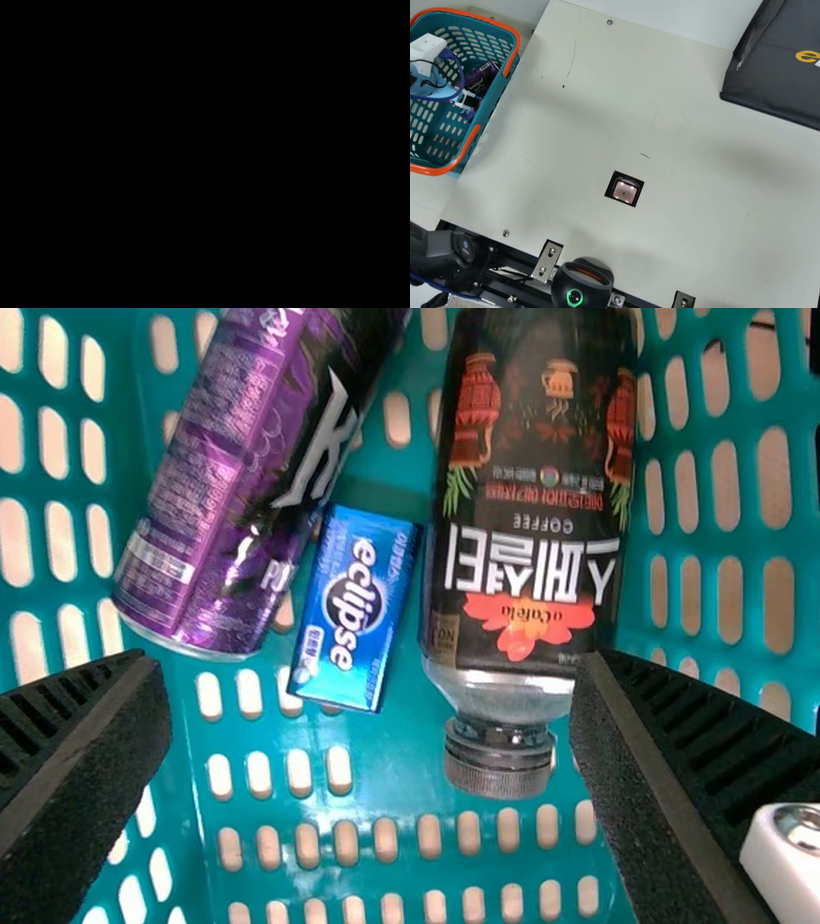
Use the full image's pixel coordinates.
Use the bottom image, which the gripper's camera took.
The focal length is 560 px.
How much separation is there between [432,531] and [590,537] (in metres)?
0.050

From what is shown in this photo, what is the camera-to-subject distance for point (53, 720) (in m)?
0.090

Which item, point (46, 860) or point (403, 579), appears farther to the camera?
point (403, 579)

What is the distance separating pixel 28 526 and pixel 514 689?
15.8 cm

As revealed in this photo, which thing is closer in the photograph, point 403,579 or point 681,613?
point 681,613

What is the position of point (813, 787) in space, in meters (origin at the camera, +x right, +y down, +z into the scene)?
(0.053, 0.022, 0.072)

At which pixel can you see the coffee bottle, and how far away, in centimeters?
[531, 497], 16.6 centimeters

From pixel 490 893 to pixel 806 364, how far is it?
23.1cm

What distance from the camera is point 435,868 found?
0.253 metres

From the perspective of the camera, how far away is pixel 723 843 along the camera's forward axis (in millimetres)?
67

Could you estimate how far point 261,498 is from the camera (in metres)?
0.176

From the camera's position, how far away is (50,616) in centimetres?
17.4

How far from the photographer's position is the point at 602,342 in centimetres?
16.5

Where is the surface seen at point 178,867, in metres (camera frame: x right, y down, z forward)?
(-0.099, 0.107, 0.235)

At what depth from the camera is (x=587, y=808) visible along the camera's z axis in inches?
9.84

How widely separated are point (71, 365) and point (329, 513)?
3.94 inches

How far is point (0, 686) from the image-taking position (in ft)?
0.514

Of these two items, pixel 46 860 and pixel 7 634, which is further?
pixel 7 634
